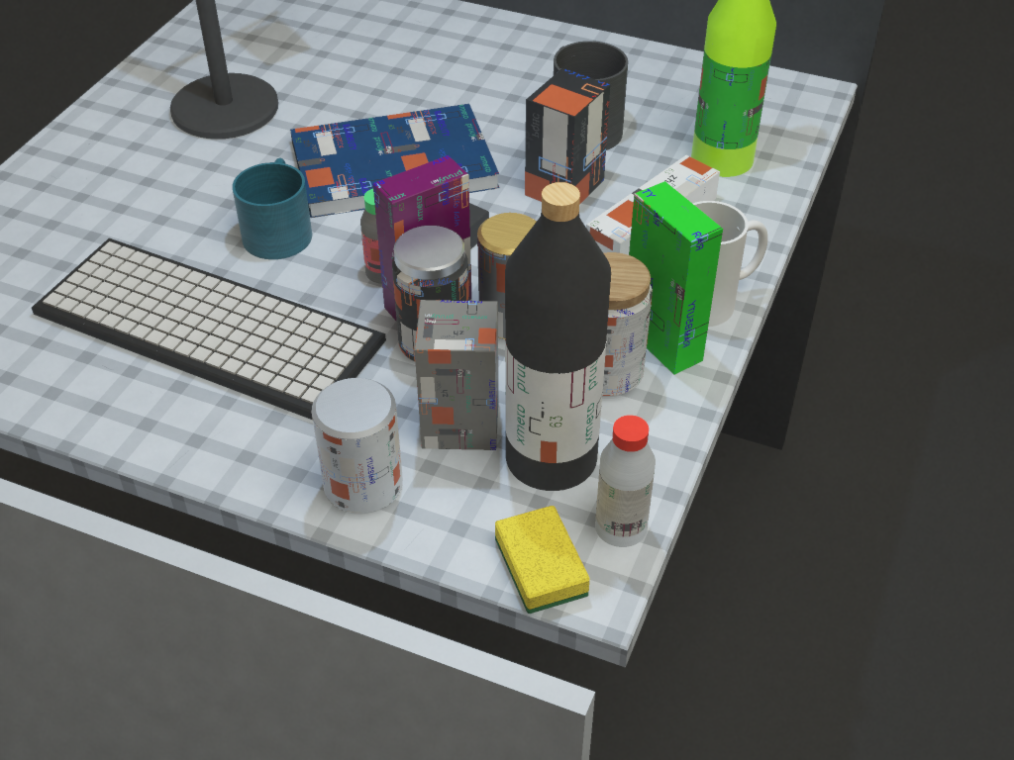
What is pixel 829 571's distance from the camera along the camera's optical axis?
2.010 metres

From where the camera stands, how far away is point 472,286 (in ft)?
4.584

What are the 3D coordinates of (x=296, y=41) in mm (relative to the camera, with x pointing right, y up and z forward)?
(-289, 466, 1757)

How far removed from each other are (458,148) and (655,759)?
0.885 metres

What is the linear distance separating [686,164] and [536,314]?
522 millimetres

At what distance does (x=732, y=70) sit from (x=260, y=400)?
0.639 meters

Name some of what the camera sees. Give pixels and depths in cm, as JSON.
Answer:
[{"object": "sponge", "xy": [542, 559], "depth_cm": 110.6}, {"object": "book", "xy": [386, 152], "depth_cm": 153.7}]

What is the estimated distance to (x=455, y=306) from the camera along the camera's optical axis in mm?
1176

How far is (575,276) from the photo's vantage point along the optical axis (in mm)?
1023

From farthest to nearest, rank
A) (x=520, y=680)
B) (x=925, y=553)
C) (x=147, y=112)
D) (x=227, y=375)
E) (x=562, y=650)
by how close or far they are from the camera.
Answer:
(x=925, y=553) → (x=562, y=650) → (x=147, y=112) → (x=227, y=375) → (x=520, y=680)

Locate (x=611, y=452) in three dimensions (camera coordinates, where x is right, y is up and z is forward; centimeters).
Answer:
(8.8, -6.2, 108.2)

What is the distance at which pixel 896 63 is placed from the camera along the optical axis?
3.055 m

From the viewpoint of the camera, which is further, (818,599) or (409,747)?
(818,599)

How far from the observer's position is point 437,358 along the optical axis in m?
1.143

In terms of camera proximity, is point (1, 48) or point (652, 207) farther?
point (1, 48)

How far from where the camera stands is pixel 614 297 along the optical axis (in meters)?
1.186

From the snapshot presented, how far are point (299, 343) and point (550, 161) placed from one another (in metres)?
0.366

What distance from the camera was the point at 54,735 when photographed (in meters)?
1.330
